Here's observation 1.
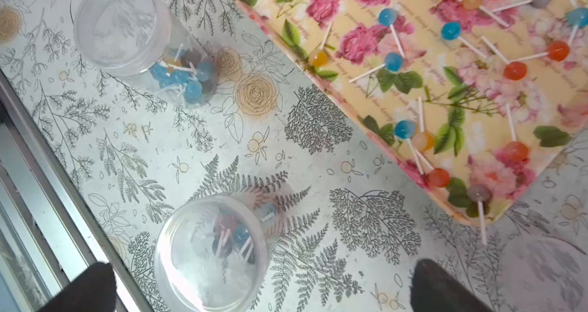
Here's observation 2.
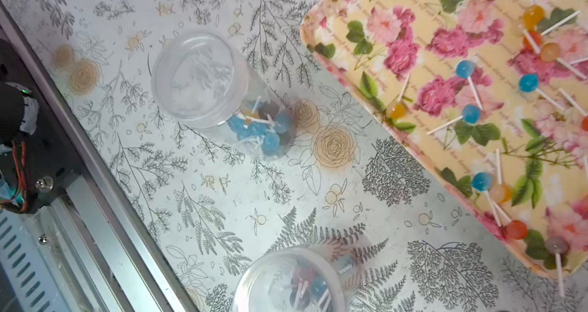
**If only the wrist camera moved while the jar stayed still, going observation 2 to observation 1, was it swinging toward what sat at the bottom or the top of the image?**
the bottom

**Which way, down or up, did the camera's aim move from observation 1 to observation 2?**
up

